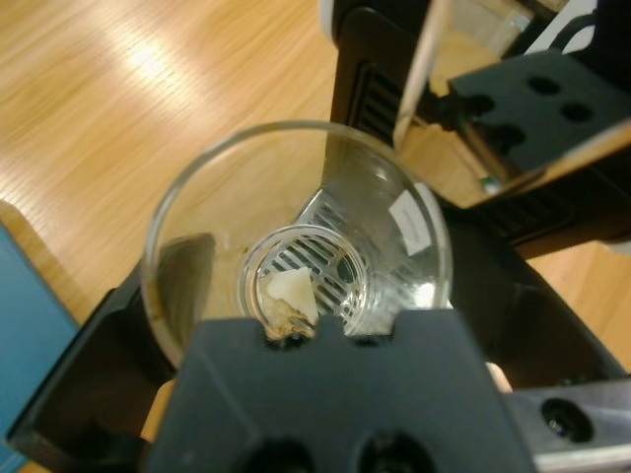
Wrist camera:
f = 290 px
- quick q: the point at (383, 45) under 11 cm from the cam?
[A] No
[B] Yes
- [B] Yes
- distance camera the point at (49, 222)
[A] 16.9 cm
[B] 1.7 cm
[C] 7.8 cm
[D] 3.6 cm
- [A] 16.9 cm
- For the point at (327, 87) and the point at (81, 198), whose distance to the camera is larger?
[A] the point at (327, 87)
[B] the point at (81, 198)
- [A] the point at (327, 87)
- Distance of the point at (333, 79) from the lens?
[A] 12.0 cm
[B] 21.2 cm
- [B] 21.2 cm
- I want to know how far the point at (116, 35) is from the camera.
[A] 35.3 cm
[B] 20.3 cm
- [B] 20.3 cm
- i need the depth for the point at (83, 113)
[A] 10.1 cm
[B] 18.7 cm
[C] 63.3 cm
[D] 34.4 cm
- [B] 18.7 cm
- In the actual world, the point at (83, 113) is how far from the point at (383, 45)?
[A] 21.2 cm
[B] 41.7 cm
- [A] 21.2 cm
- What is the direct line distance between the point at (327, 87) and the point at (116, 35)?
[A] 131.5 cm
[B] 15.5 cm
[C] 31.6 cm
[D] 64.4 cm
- [B] 15.5 cm
